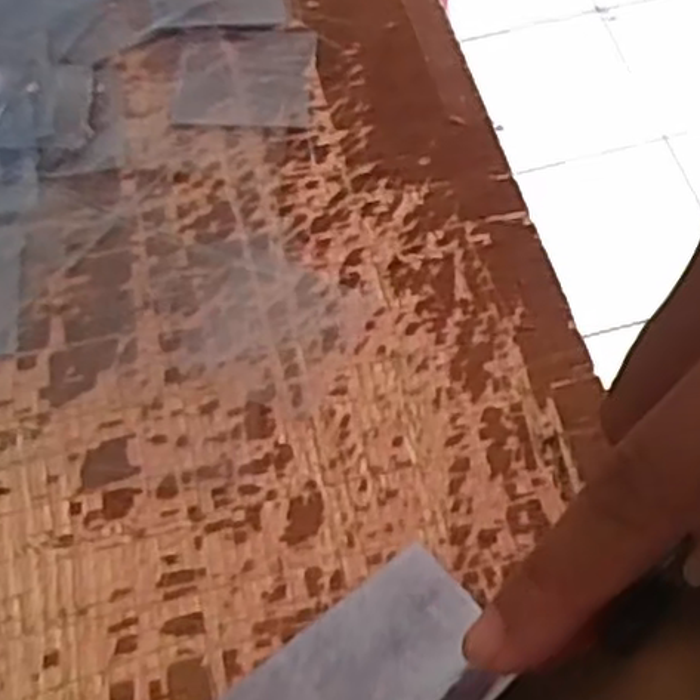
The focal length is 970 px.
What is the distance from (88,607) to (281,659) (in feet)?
0.17

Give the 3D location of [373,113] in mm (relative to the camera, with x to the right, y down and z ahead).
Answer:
(9, -80, 333)

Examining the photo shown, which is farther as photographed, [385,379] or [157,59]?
[157,59]

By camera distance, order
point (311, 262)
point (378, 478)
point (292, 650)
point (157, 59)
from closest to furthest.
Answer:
point (292, 650), point (378, 478), point (311, 262), point (157, 59)

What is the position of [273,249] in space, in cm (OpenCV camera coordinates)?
(-2.3, -3.1, 30.6)

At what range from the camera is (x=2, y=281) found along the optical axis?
303 millimetres

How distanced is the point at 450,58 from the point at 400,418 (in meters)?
0.14

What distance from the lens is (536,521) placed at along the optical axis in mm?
255

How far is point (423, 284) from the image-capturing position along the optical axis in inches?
11.69

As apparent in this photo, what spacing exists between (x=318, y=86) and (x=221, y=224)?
67 mm

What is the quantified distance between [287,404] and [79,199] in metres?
0.10

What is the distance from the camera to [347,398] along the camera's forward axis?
278 millimetres

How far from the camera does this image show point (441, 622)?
23.9 cm

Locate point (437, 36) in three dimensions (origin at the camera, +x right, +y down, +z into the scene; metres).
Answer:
(0.032, -0.113, 0.353)

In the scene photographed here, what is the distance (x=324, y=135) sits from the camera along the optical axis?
1.082 feet

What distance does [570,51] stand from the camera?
162.0 cm

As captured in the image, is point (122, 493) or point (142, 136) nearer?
point (122, 493)

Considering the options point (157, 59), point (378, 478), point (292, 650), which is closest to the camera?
point (292, 650)

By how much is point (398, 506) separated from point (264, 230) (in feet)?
0.34

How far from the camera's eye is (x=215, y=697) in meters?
0.24

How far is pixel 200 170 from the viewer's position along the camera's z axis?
1.065 ft

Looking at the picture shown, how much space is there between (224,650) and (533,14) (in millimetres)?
1585

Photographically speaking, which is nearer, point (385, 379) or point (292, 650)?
point (292, 650)
